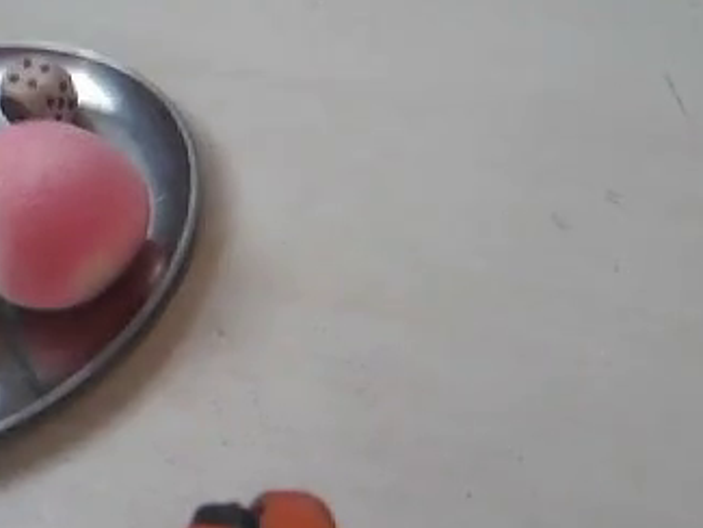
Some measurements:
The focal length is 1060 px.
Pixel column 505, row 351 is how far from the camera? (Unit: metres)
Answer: 0.421 metres
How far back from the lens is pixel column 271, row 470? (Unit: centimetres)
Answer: 39.7 centimetres
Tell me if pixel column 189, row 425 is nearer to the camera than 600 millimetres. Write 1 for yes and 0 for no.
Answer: 1
